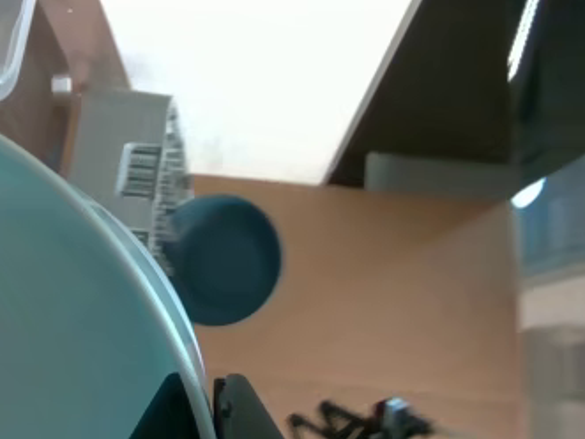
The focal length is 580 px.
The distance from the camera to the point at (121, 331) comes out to 0.122 metres.
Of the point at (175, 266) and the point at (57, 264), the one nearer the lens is the point at (57, 264).
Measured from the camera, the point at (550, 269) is 3.073 metres away.
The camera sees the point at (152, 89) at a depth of 0.870 metres.
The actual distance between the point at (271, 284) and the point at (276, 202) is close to 0.452 metres.
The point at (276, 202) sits 1.268 metres from the camera.
